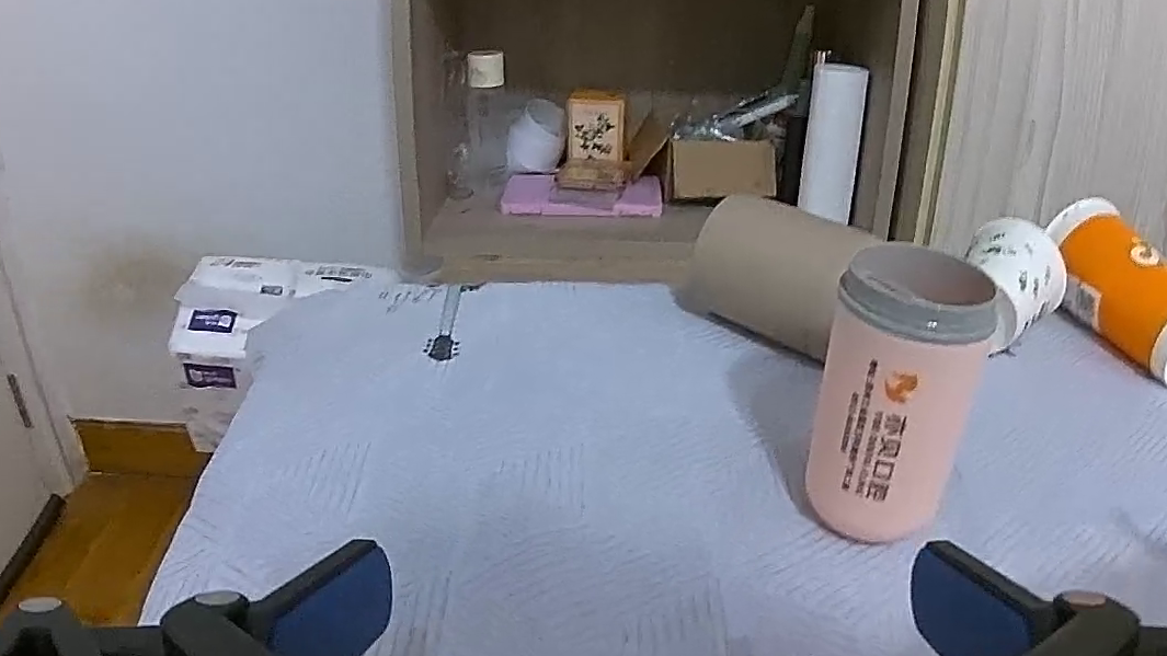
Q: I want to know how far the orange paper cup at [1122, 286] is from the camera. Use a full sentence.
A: The depth of the orange paper cup at [1122, 286] is 47.6 cm.
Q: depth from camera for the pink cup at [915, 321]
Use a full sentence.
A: The image puts the pink cup at [915, 321] at a depth of 27.3 cm.
